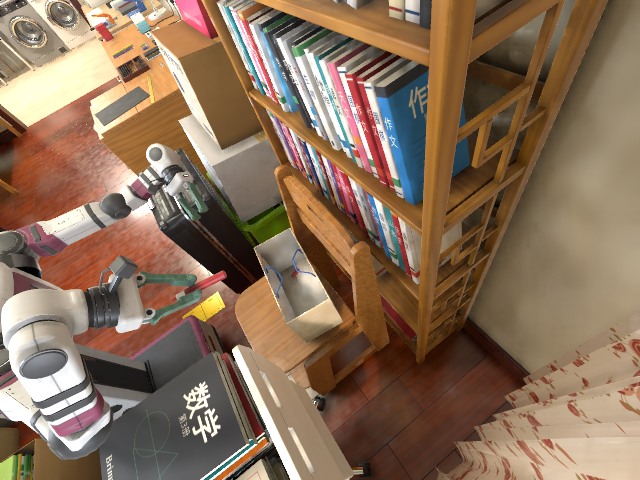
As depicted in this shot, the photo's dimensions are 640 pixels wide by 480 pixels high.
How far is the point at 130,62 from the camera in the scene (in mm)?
2029

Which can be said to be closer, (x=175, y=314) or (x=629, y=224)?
(x=629, y=224)

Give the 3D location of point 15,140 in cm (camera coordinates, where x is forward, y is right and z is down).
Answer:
(377.5, -380.9, -124.5)

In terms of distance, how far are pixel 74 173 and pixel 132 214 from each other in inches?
46.65

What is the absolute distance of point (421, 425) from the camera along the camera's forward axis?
1182 mm

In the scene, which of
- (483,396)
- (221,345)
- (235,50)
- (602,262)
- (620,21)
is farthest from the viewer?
(221,345)

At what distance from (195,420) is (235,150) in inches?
35.37

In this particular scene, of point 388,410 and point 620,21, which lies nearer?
point 620,21

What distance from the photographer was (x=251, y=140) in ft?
3.855

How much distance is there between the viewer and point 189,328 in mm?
1399

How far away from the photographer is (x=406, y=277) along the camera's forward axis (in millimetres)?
784

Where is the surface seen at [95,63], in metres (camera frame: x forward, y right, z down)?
(4.633, -3.446, -2.709)

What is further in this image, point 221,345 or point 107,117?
point 107,117

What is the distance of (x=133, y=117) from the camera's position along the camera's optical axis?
1.626 metres

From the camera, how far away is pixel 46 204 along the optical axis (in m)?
2.769

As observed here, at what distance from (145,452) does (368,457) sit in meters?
0.911

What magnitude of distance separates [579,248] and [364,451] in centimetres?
105.8

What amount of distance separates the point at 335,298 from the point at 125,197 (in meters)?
0.770

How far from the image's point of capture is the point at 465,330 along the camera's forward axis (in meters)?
1.325

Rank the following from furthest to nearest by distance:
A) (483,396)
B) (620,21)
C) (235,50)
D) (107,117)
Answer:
(107,117) > (483,396) > (235,50) > (620,21)

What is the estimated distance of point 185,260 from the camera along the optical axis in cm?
196.4

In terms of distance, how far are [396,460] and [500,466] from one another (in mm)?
697

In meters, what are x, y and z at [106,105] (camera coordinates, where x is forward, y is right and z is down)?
(1.778, -1.258, -0.792)
